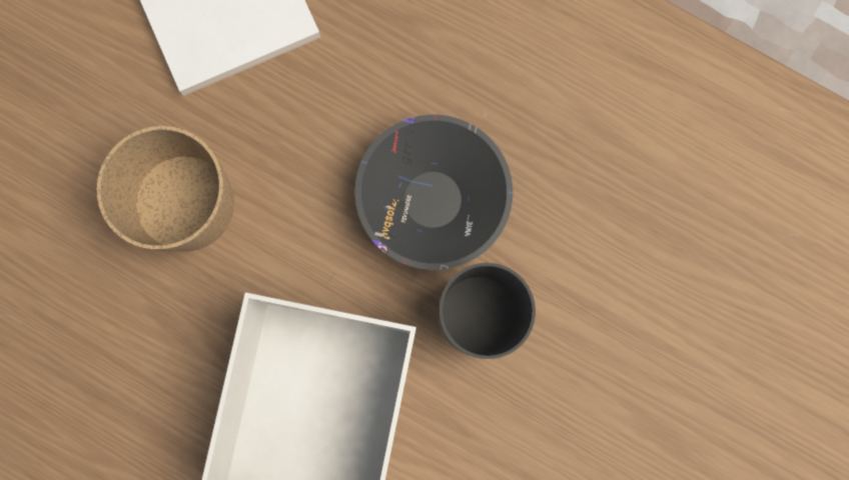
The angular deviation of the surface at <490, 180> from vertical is 42°.
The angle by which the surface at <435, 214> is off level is 0°.
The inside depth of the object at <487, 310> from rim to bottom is 6 centimetres.
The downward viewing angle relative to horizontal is 82°.
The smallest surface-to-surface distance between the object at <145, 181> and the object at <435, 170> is 8 centimetres.
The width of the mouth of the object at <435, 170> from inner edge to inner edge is 9 centimetres.
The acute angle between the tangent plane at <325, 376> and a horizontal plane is 0°.
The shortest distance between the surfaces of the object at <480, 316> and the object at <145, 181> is 14 centimetres.
